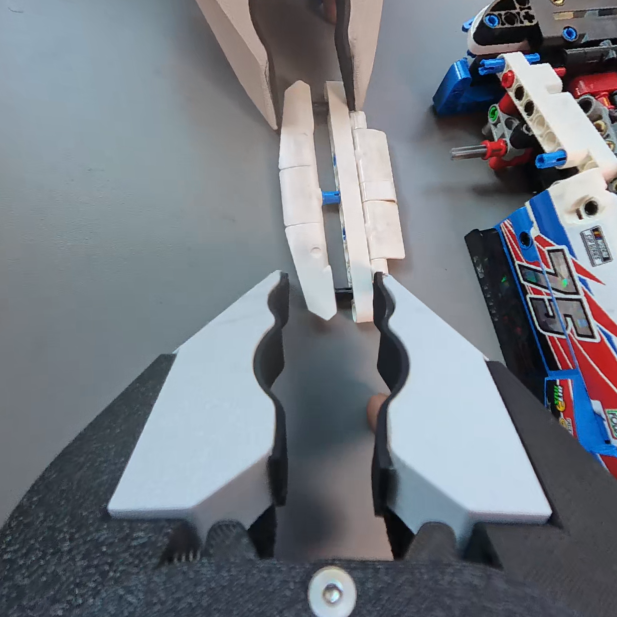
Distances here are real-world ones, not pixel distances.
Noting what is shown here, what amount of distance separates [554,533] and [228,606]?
0.047m

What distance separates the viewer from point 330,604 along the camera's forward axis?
5.3 centimetres

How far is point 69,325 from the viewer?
0.146 metres

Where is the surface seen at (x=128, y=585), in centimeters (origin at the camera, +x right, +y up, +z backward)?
(-2.2, -3.5, -5.2)

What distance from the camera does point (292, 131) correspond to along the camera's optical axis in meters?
0.165

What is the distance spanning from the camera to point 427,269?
0.164 m

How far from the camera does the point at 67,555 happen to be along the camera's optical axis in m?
0.059

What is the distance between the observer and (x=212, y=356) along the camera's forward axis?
0.095 meters

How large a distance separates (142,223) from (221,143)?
0.045 metres

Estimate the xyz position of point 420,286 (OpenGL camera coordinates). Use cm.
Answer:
(4.7, 0.9, -16.2)

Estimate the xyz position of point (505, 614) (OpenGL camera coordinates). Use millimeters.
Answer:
(24, -36, -46)

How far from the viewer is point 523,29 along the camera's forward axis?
0.149 m

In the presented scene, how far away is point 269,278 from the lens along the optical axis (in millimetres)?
125

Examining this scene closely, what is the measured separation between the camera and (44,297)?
5.80 inches

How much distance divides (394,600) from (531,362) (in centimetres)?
13.2
